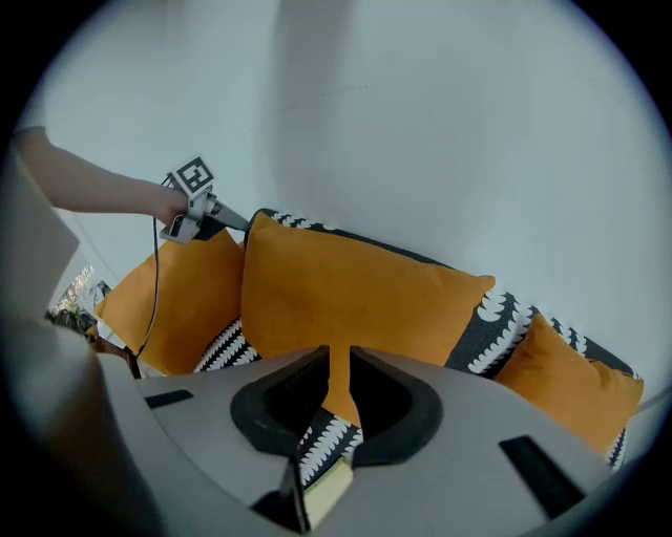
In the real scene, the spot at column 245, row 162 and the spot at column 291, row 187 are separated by 10.6 in, point to point.
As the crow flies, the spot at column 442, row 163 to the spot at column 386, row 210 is 5.1 in.
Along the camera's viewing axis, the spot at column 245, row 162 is 18.5 in out.
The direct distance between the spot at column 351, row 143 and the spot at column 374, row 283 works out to 10.1 in.
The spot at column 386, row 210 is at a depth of 11.4 in.
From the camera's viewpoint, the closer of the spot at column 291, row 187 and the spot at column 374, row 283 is the spot at column 374, row 283.
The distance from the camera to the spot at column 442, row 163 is 7.2 in.
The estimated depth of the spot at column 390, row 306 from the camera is 8.6 in.
